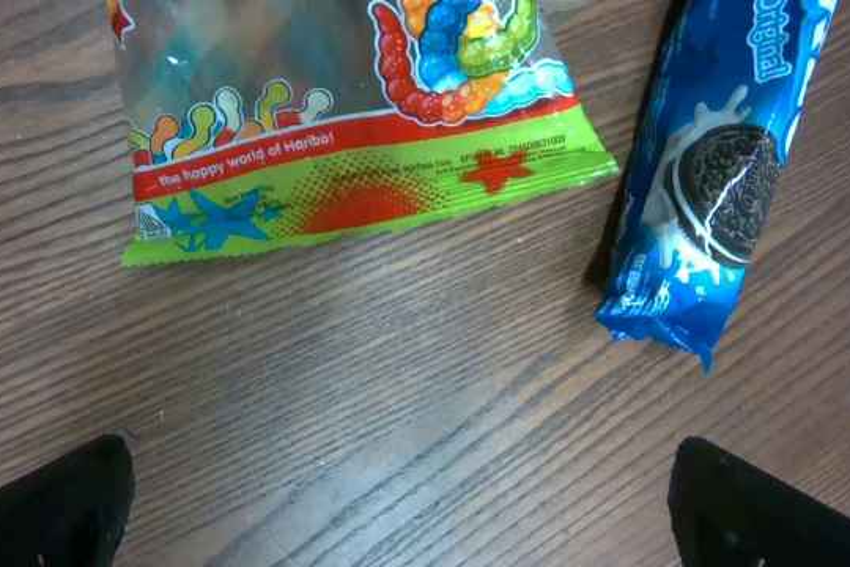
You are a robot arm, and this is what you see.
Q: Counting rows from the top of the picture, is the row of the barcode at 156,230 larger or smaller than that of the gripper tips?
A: Smaller.
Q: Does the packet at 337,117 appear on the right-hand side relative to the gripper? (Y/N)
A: N.
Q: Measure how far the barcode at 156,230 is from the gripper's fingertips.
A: 11.0 centimeters.
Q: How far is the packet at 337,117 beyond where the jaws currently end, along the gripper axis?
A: Roughly 7.3 centimeters.
